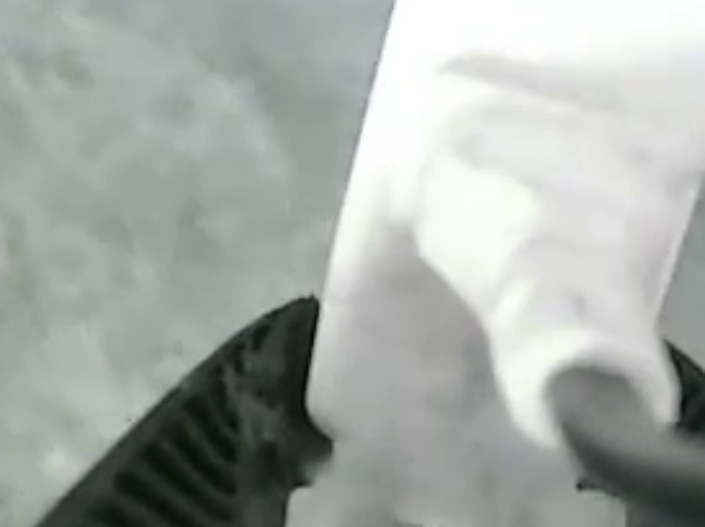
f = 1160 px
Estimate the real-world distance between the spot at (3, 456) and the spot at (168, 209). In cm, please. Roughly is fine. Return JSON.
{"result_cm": 6}

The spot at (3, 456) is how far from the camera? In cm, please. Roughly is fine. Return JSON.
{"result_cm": 23}

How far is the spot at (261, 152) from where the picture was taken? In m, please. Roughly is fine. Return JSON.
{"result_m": 0.20}

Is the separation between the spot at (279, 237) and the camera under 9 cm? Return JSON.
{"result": false}

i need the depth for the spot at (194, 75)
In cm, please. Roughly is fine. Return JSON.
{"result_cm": 20}

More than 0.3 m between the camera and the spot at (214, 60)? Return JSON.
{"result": false}

